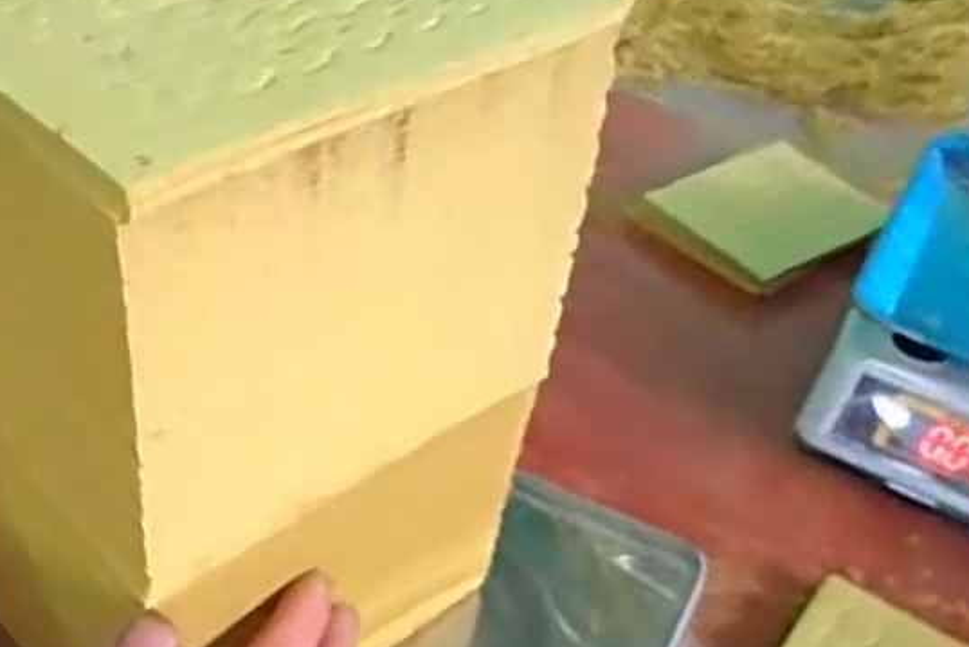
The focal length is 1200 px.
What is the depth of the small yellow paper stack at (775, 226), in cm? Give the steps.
Edge pixels: (632, 215), (888, 207)
Actual span ≈ 18.4 cm
Span in the image = √((888 - 632)² + (215 - 207)²) = 256 px
Depth = focal length · actual span / span in the image = 1200 · 18.4 / 256 = 86.2 cm
